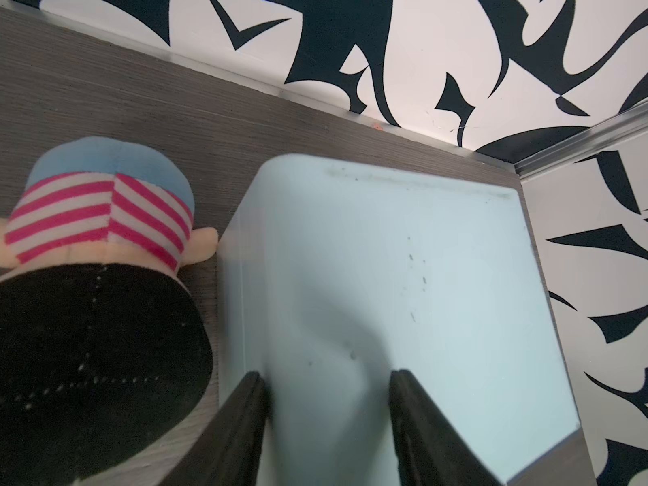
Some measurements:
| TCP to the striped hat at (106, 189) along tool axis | 8.0 cm |
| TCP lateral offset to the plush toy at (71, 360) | 9.9 cm left |
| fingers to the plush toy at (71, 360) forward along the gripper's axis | 1.2 cm |
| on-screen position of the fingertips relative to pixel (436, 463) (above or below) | above |
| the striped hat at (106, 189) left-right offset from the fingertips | 11.8 cm left |
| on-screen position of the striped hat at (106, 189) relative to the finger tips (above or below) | above |
